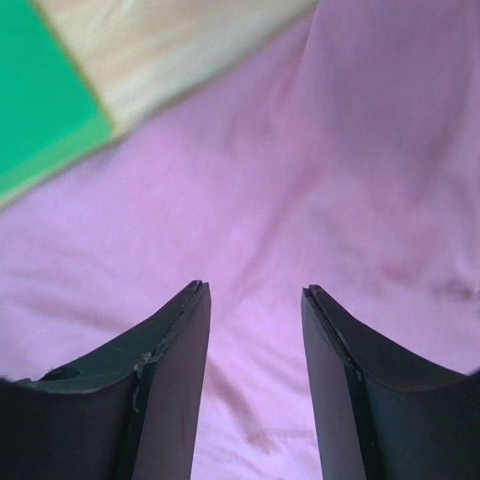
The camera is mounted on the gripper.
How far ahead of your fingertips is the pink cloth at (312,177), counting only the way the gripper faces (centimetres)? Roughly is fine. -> Roughly 7 cm.
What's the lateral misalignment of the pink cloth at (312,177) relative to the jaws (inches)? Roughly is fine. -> Right: 1 in.
